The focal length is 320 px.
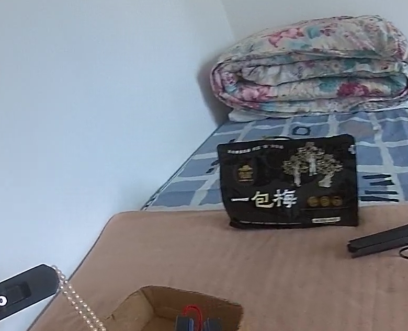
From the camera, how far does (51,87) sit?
61.9cm

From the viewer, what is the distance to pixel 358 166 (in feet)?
2.292

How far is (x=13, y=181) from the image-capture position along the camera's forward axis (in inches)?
20.60

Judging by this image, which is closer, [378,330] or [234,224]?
[378,330]

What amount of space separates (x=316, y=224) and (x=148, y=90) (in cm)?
61.4

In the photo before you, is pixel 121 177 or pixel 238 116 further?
pixel 238 116

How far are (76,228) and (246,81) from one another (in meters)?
0.796

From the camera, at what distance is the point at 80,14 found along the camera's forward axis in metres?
0.696

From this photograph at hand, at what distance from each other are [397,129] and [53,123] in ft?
2.959

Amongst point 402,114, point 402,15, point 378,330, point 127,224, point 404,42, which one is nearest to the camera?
point 378,330

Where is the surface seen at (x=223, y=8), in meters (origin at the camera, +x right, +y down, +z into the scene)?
(0.101, -0.794, 1.474)

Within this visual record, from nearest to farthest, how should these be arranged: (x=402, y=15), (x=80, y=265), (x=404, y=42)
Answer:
(x=80, y=265) < (x=404, y=42) < (x=402, y=15)

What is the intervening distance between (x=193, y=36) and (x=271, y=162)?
0.837 metres

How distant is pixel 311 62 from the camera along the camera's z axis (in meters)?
1.025

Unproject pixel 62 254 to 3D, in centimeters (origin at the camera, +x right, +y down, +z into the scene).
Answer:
(-29.3, 17.3, 59.7)

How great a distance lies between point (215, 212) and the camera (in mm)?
643

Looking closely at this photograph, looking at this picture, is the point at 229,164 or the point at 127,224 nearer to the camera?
the point at 229,164

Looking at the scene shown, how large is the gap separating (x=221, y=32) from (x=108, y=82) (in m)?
0.822

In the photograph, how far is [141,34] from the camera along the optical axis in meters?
0.903

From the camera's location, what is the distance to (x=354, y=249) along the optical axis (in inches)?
16.82

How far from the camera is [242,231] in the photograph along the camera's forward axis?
568 millimetres

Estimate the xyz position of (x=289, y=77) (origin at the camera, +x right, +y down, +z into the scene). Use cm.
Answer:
(29.4, -31.9, 107.4)

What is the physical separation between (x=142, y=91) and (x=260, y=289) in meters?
0.654
